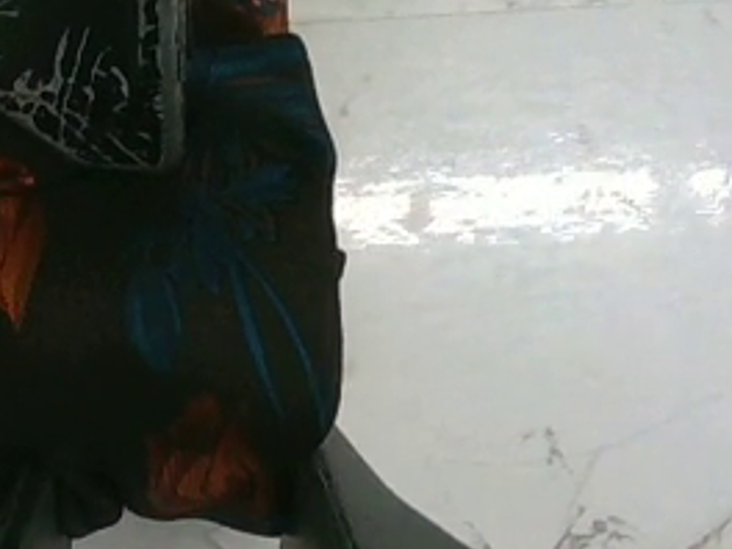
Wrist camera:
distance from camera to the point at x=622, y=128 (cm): 15.2
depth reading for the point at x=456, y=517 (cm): 16.8
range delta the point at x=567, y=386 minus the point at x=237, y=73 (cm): 4.7
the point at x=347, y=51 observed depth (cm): 14.2
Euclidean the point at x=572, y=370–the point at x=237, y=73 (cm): 7.2
